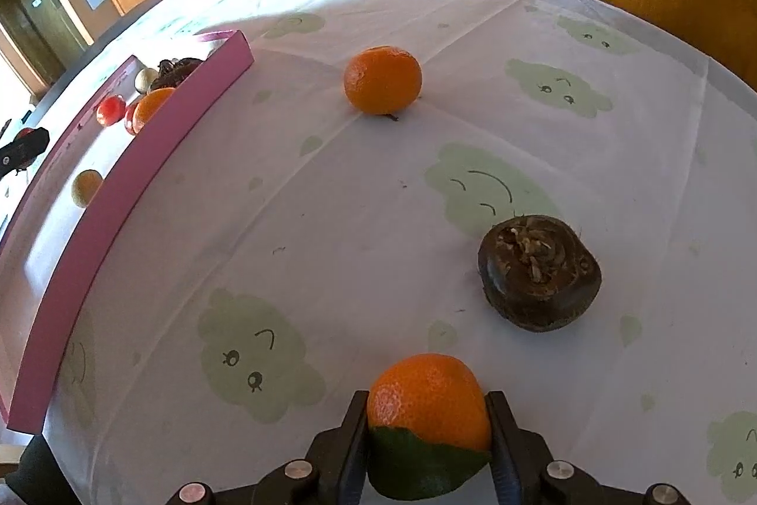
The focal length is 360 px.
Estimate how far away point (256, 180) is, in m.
0.159
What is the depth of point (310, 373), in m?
0.130
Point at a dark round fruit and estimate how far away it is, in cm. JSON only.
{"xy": [538, 274], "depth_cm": 11.7}
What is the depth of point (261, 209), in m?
0.154
